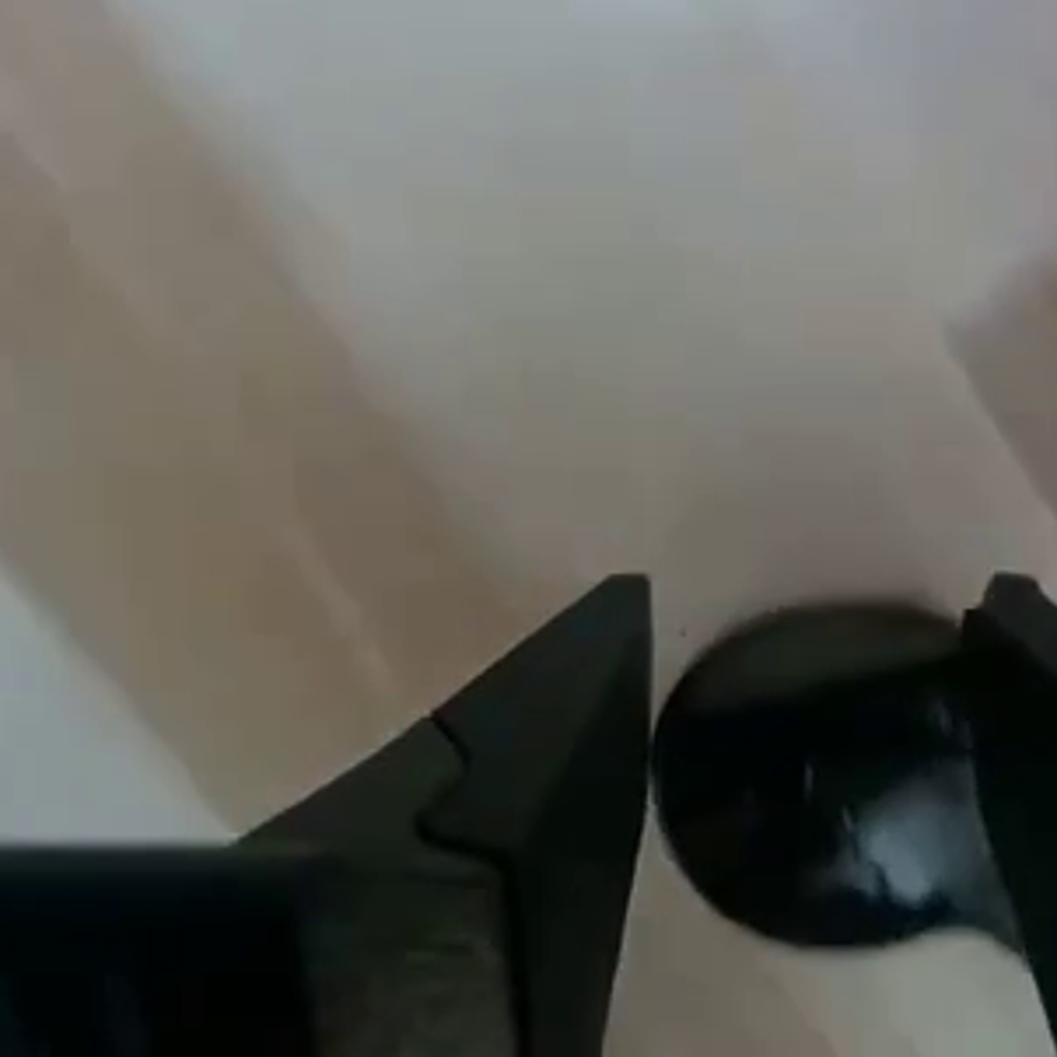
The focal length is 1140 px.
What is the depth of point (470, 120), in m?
0.119
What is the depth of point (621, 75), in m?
0.121
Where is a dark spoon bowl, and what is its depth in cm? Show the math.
Position in the image: (799, 771)
Edge pixels: (785, 612), (853, 948)
Apparent size = √((853 − 785)² + (948 − 612)²) = 343 px
Physical size ≈ 3.6 cm
Depth = focal length × physical size / apparent size = 1140 × 3.6 / 343 = 12.0 cm
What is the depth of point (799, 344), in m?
0.127
